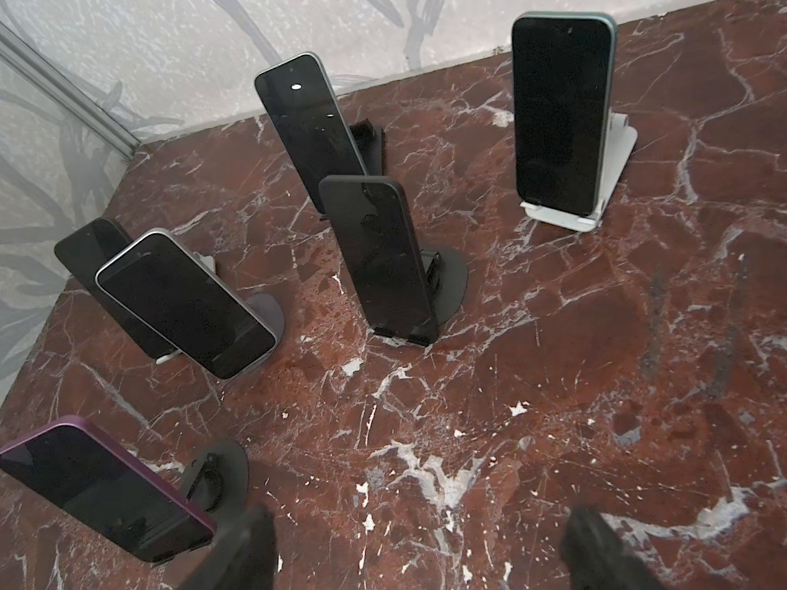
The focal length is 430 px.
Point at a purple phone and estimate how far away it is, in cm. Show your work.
Position in the image: (67, 461)
Edges: (29, 435), (197, 547)
Span in the image = sqrt((197 - 29)**2 + (547 - 435)**2) = 202 px
Physical span ~ 14.6 cm
Depth = focal length * physical span / span in the image = 430 * 14.6 / 202 = 31.1 cm
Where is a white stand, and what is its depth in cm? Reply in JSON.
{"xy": [620, 135], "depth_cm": 39.6}
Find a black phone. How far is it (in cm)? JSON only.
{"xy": [363, 202], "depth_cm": 30.7}
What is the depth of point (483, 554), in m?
0.300
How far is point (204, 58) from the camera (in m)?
0.655
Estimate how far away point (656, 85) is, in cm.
41.7
